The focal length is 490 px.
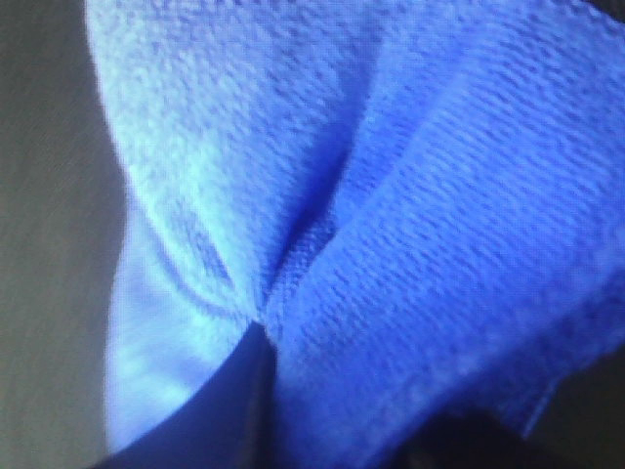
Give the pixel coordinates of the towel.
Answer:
[391, 195]

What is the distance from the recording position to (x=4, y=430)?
0.229 m

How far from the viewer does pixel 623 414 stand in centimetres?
10.8

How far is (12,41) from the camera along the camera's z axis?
170 millimetres

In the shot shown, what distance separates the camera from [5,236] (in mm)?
196
